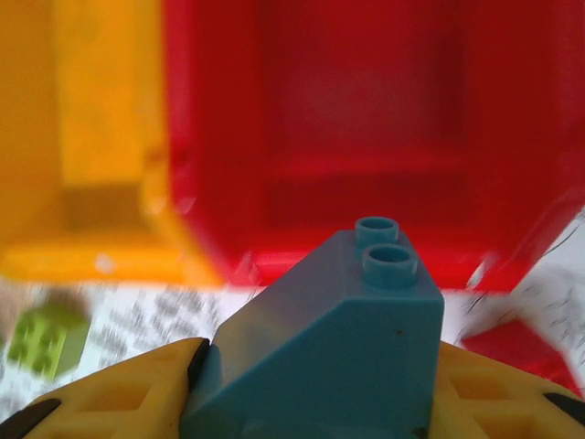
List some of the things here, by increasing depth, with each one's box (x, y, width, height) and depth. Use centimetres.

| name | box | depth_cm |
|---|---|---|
| red toy block | [462, 320, 119, 76] | 15.5 |
| red plastic bin | [165, 0, 420, 291] | 16.8 |
| green toy block | [7, 304, 83, 76] | 19.6 |
| yellow plastic bin | [0, 0, 222, 285] | 20.2 |

